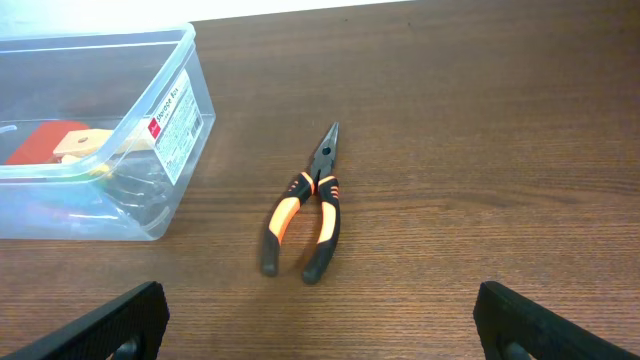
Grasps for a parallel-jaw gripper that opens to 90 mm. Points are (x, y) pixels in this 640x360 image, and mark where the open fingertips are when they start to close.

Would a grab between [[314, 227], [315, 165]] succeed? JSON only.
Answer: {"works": false, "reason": "too_narrow"}

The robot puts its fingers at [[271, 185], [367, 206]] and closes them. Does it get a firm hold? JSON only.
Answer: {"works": true}

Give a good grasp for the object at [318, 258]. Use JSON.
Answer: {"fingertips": [[286, 183], [353, 195]]}

